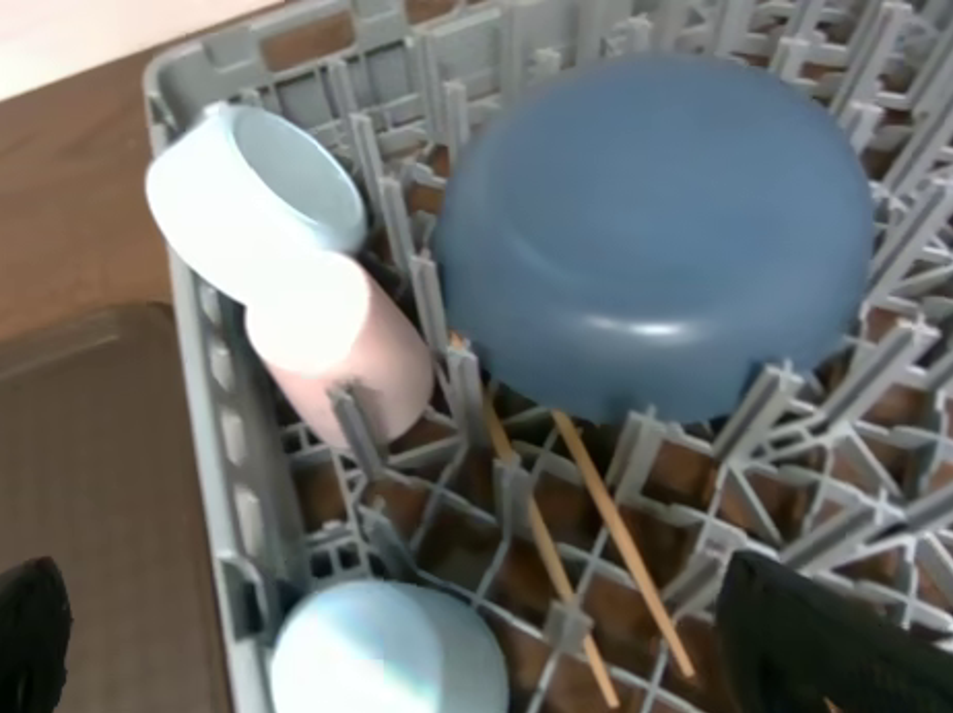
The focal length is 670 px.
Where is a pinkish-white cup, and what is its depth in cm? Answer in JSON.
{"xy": [331, 330], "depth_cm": 27.5}
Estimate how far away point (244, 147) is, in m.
0.314
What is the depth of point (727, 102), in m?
0.291
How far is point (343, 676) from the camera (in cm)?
19.5
